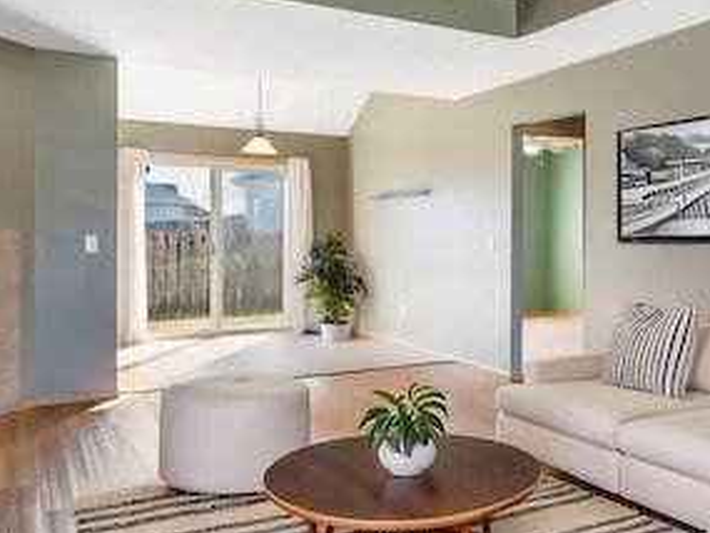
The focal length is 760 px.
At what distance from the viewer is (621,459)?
312 cm

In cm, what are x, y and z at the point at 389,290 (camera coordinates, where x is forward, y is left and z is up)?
(859, -43, -26)

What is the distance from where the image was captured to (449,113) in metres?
7.13

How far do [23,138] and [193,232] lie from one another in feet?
12.8

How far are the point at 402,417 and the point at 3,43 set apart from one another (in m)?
4.05

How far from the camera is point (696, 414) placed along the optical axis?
3107mm

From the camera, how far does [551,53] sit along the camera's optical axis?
502 cm

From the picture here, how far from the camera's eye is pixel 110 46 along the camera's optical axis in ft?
17.3

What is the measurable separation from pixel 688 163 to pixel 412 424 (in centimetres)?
268

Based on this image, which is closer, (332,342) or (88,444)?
(88,444)

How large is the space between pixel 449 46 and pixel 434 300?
3.20m

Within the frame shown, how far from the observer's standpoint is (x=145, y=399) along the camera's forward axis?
570 centimetres

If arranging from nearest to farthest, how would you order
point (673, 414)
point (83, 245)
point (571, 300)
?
1. point (673, 414)
2. point (83, 245)
3. point (571, 300)

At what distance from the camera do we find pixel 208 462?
11.5ft

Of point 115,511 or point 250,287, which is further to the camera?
point 250,287

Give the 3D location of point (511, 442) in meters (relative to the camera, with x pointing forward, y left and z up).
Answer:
(3.85, -0.82, -0.90)

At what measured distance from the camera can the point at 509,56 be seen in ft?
16.8

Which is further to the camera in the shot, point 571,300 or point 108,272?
point 571,300

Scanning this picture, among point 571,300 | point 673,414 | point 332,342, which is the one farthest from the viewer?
point 571,300

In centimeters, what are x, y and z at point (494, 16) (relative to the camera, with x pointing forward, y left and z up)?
(462, -88, 156)

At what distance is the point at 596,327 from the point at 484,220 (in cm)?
175

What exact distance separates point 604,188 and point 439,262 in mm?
2587

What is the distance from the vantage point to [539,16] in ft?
14.7
